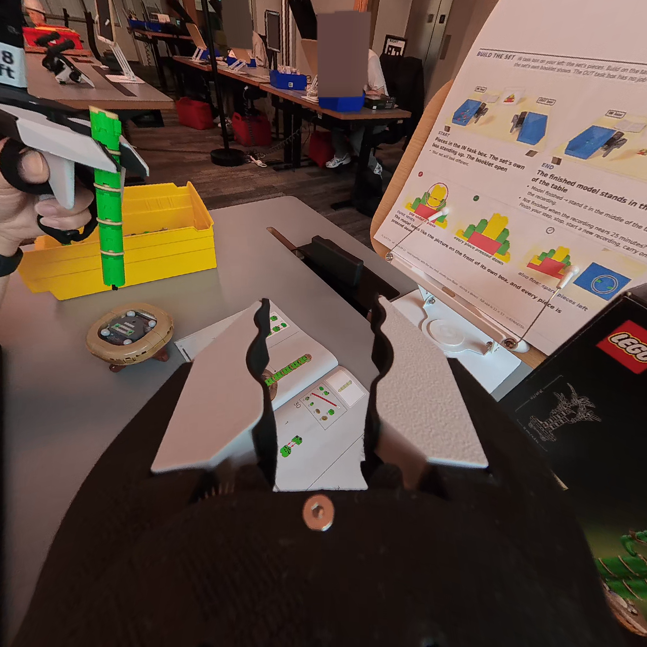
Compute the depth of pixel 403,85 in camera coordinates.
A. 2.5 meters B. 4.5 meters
A.
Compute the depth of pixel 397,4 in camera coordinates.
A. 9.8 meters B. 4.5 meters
B.
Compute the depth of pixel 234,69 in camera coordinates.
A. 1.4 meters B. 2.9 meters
B.
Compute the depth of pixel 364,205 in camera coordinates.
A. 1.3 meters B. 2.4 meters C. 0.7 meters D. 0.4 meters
B.
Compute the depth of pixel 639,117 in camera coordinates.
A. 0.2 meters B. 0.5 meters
A.
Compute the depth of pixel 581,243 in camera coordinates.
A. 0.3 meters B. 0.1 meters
A.
